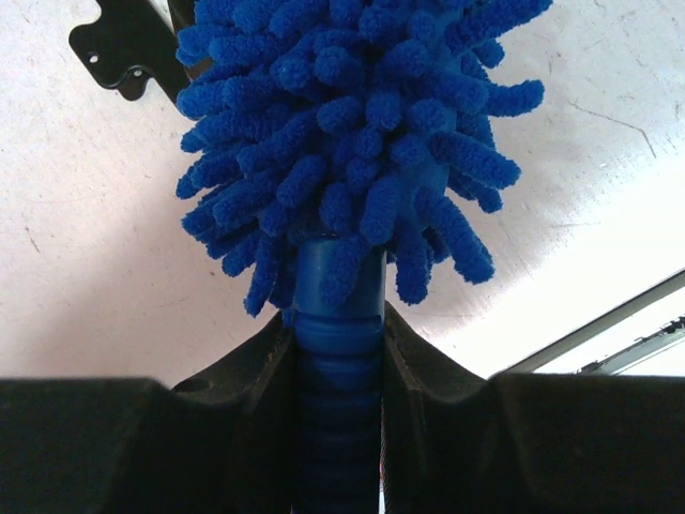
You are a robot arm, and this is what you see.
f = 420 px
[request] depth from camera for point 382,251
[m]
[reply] 0.112 meters
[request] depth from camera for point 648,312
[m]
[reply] 0.172 meters
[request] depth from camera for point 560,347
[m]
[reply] 0.185 meters
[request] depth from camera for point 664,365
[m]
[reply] 0.174 meters
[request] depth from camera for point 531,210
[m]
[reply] 0.177 meters
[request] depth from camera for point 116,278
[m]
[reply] 0.250 meters
